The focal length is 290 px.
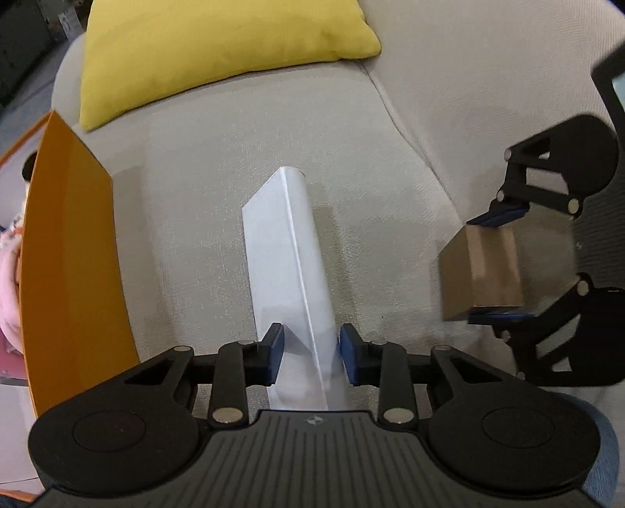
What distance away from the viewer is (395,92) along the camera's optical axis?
1.109 ft

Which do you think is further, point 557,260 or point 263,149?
point 263,149

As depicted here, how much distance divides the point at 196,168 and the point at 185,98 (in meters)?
0.153

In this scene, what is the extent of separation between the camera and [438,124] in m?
0.283

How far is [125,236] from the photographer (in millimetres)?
254

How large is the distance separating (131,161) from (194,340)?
0.811 feet

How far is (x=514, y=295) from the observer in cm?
17.0

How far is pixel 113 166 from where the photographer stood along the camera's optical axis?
297 mm

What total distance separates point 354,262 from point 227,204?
0.133 m

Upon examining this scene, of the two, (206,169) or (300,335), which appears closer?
(300,335)

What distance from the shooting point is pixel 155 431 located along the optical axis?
0.158 feet

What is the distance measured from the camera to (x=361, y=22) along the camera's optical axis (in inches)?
12.42

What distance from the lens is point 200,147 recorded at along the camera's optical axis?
0.301 meters

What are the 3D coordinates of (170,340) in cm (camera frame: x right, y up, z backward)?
(-12.1, -6.8, -21.8)

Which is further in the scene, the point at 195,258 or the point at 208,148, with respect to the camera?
the point at 208,148

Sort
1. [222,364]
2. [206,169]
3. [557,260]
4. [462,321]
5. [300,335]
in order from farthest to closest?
1. [206,169]
2. [462,321]
3. [557,260]
4. [300,335]
5. [222,364]

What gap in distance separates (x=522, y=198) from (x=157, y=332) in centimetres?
29.2

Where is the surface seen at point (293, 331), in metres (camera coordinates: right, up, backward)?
(-0.010, -0.038, -0.151)

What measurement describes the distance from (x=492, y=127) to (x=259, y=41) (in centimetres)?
30.7

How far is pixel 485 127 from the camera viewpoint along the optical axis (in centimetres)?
22.5

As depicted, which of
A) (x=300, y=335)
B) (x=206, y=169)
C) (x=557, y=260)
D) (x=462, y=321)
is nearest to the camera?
(x=300, y=335)

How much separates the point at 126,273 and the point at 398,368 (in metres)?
0.261

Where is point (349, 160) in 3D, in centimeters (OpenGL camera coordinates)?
(4.0, 11.0, -30.1)
